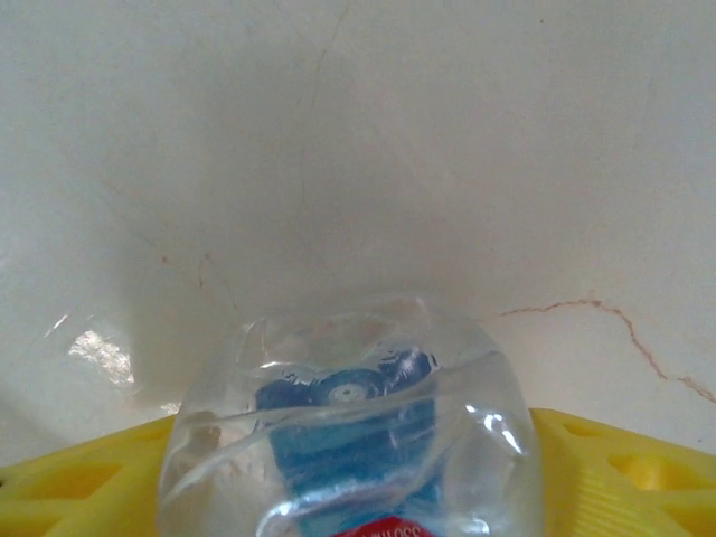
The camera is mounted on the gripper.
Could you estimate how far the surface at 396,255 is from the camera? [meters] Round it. 0.10
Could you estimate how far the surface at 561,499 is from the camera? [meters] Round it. 0.07
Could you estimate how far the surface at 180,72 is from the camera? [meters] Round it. 0.08
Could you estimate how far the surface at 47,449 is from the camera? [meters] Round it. 0.10
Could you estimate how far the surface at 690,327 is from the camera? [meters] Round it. 0.12
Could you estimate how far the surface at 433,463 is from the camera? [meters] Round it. 0.07
